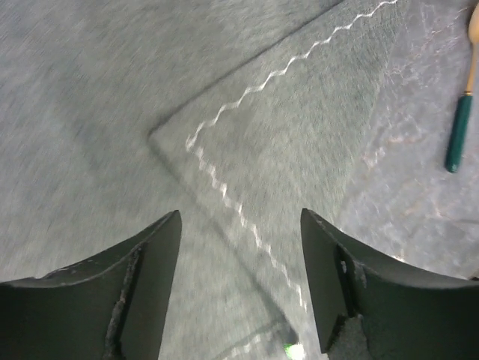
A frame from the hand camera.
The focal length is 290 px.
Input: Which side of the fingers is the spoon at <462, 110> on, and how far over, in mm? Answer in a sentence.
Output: Laterally, the spoon at <462, 110> lies away from the gripper tips by 240 mm to the right.
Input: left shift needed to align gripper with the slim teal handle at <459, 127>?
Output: no
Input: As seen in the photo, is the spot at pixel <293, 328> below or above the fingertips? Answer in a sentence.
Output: The spot at pixel <293, 328> appears below the fingertips in the photo.
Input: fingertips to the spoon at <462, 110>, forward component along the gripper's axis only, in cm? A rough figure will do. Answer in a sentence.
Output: The spoon at <462, 110> lies ahead of the gripper tips, along the gripper axis, by 18 cm.
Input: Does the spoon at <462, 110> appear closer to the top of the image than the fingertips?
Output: Yes.
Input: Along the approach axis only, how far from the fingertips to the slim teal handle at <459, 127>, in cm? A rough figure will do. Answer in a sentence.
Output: The slim teal handle at <459, 127> lies ahead of the gripper tips, along the gripper axis, by 17 cm.
